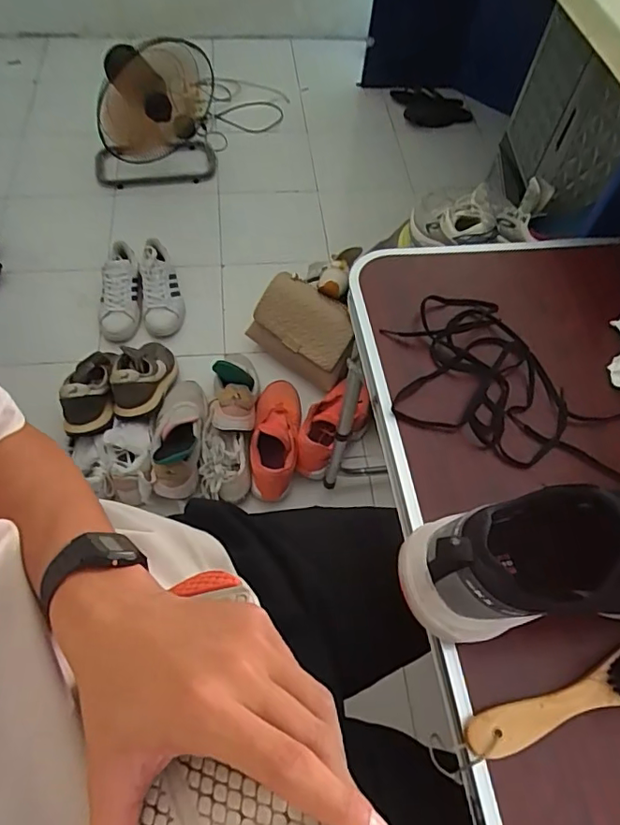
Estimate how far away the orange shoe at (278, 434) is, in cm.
110.6
